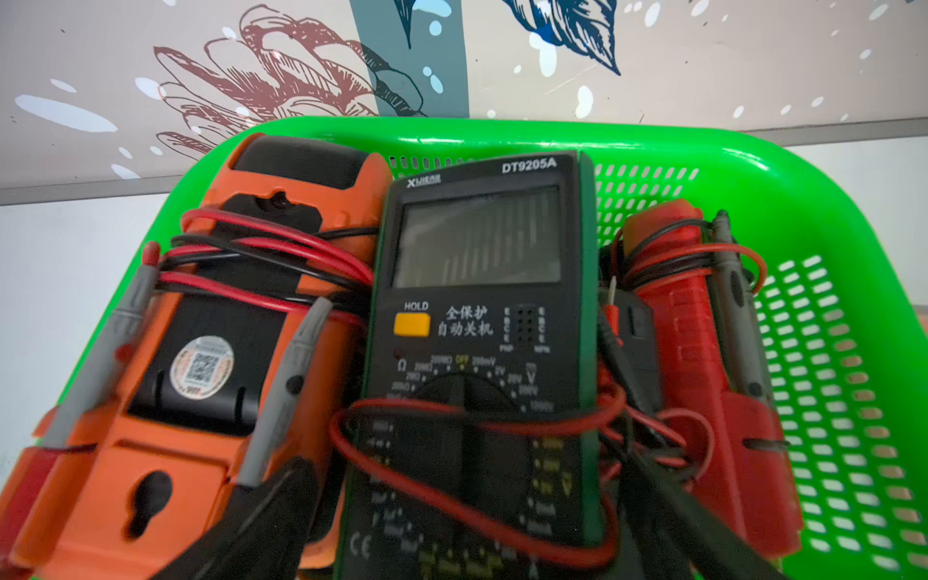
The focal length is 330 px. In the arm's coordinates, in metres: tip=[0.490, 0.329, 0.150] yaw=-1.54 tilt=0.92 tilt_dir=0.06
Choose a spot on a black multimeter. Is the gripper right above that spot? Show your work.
Black multimeter: at (485, 312)
Spot straight below the gripper: (467, 472)
Gap right in the picture ≈ 0.005 m
Gap up in the picture ≈ 0.044 m
Picture right, in the arm's axes = (cos(yaw), sin(yaw)) = (cos(-1.54), sin(-1.54)) = (0.031, -1.000)
Picture up, in the arm's axes = (-sin(yaw), cos(yaw)) = (1.000, 0.031)
Move = gap right × picture right + gap up × picture up = 0.005 × (0.031, -1.000) + 0.044 × (1.000, 0.031) = (0.044, -0.004) m
Target = tip + move = (0.490, 0.329) + (0.044, -0.004) = (0.534, 0.325) m
Length of the move = √(0.044² + (-0.004)²) = 0.044 m
Lined up (within 0.02 m)? 0.044 ≥ 0.02, so no
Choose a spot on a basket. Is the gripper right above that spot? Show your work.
Basket: at (846, 341)
Spot straight below the gripper: (467, 472)
Gap right in the picture ≈ 0.182 m
Gap up in the picture ≈ 0.053 m
Picture right, in the arm's axes = (cos(yaw), sin(yaw)) = (cos(-1.54), sin(-1.54)) = (0.031, -1.000)
Picture up, in the arm's axes = (-sin(yaw), cos(yaw)) = (1.000, 0.031)
Move = gap right × picture right + gap up × picture up = 0.182 × (0.031, -1.000) + 0.053 × (1.000, 0.031) = (0.059, -0.180) m
Target = tip + move = (0.490, 0.329) + (0.059, -0.180) = (0.549, 0.149) m
Length of the move = √(0.059² + (-0.180)²) = 0.189 m
Lined up (within 0.02 m)? 0.189 ≥ 0.02, so no
